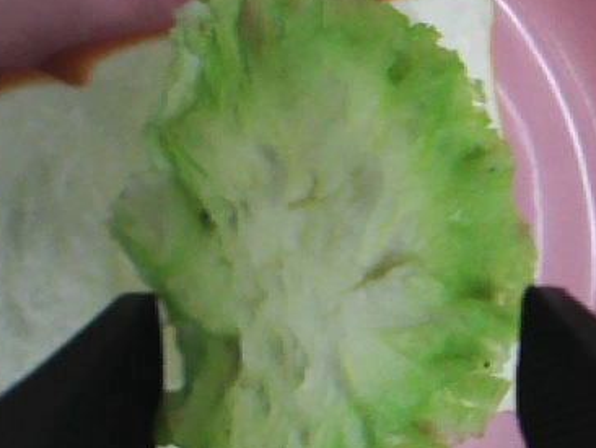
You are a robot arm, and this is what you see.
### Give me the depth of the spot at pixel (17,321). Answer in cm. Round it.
Approx. 15cm

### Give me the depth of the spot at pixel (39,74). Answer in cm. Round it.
Approx. 15cm

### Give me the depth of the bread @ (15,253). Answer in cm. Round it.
Approx. 15cm

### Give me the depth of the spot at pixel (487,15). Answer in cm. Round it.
Approx. 19cm

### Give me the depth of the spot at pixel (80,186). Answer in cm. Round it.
Approx. 15cm

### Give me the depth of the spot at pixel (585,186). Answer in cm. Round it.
Approx. 22cm

